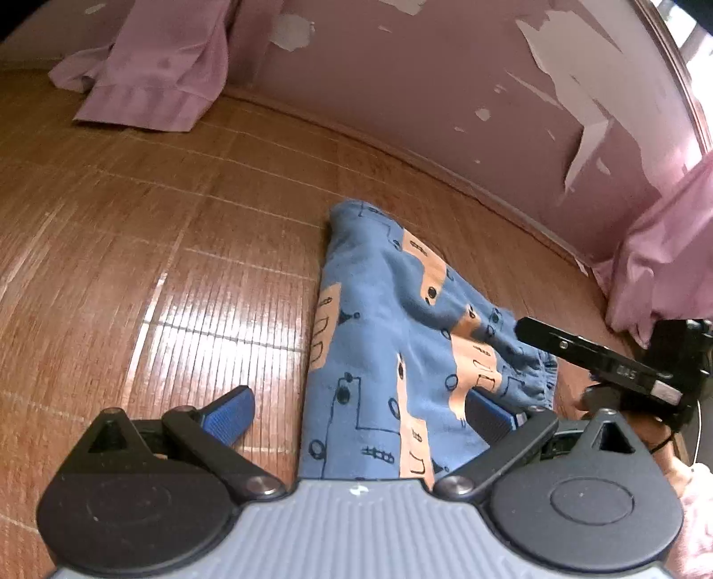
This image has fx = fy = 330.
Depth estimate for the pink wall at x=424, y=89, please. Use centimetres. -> It's 45.0cm away.
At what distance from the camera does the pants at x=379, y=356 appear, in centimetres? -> About 15.7cm.
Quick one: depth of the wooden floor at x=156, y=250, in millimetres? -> 168mm or so.
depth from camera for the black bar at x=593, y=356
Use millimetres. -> The black bar at x=593, y=356 sits about 173mm away.
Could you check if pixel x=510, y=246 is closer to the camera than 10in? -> No.
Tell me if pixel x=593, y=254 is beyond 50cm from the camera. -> Yes.
